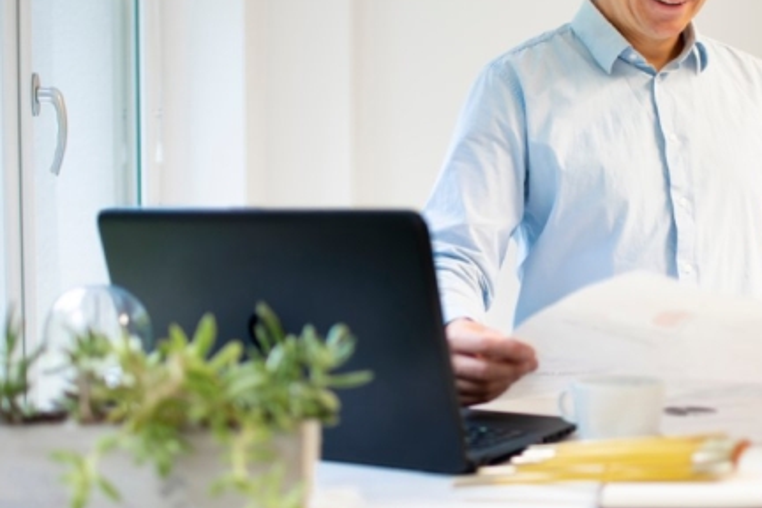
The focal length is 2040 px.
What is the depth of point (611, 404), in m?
1.838
